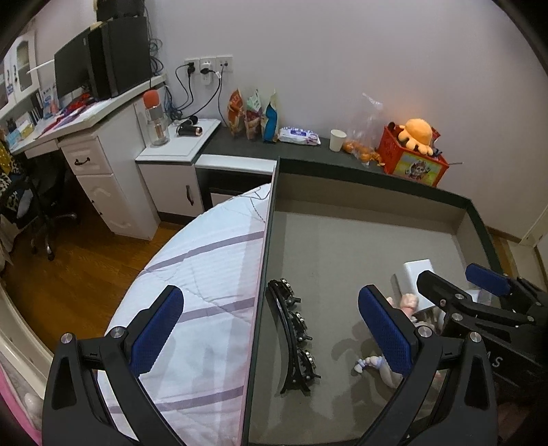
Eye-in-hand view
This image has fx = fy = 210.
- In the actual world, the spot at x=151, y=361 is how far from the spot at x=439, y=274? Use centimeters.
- They're about 27.6 centimeters apart.
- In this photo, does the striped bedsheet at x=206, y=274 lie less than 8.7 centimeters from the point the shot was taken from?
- No
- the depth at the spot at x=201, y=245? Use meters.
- Roughly 0.197 meters from the viewpoint.
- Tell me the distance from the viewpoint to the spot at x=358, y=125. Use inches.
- About 33.0 inches from the camera.
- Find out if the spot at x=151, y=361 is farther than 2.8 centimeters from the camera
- Yes
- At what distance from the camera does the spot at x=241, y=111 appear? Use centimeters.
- It's 84.3 centimeters away.
